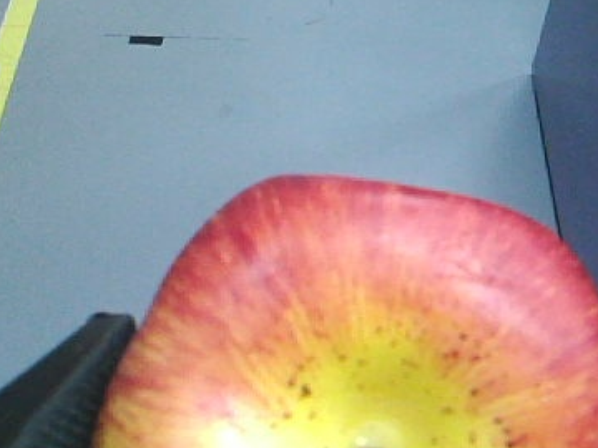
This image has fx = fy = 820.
Comparing the spot at (449, 425) and the spot at (12, 90), the more distant object is the spot at (12, 90).
In the real scene, the spot at (12, 90) and the spot at (60, 160) are separated by 0.20 metres, point to point.
Measured from the camera, the spot at (17, 58) is 1.57 metres away.
The spot at (60, 160) is at a depth of 1.43 metres.
The distance between the lens and the spot at (273, 329) is 0.10 metres.
Relative to the camera, the spot at (193, 102) sits at a depth of 1.48 metres.
The actual distance between the spot at (294, 82) and the spot at (273, 329) is close to 1.42 metres.
